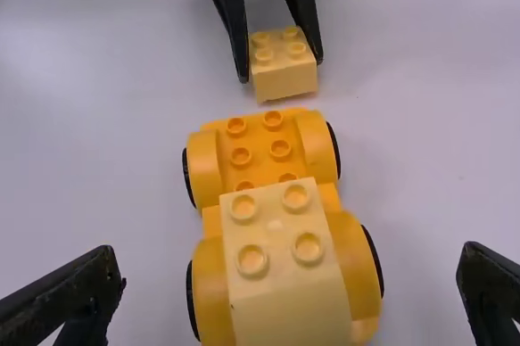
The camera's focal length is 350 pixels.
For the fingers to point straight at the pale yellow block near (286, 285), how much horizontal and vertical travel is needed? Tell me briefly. The offset is 0.1 cm left and 0.5 cm down.
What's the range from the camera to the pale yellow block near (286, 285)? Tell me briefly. The pale yellow block near (286, 285) sits about 9.4 cm away.
